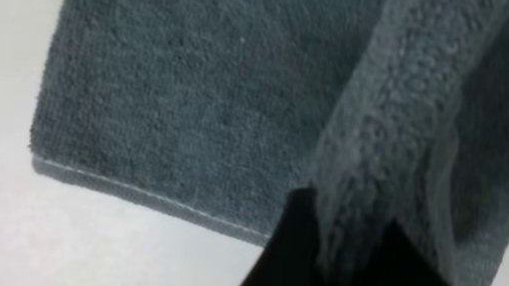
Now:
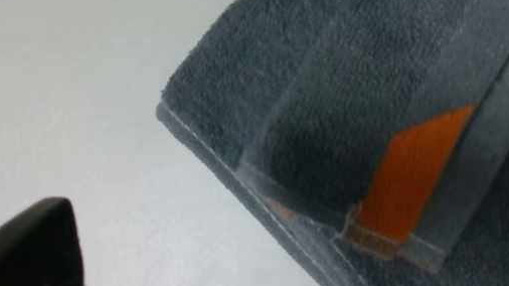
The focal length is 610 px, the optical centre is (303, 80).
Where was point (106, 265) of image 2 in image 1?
out of view
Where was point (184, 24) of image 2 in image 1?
out of view
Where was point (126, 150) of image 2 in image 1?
out of view
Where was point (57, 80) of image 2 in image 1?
out of view
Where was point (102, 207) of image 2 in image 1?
out of view
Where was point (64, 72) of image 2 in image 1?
out of view
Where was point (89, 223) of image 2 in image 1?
out of view
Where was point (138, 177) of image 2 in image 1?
out of view
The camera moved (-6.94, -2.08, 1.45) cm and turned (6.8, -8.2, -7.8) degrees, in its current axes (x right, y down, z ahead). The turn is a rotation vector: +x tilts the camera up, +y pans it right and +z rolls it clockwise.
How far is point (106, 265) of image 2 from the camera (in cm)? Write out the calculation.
Same point in image 1: out of view, so can't triangulate
Depth by eye: about 24.5 cm
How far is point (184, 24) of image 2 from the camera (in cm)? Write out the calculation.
Same point in image 1: out of view, so can't triangulate
Depth by eye: about 24.6 cm
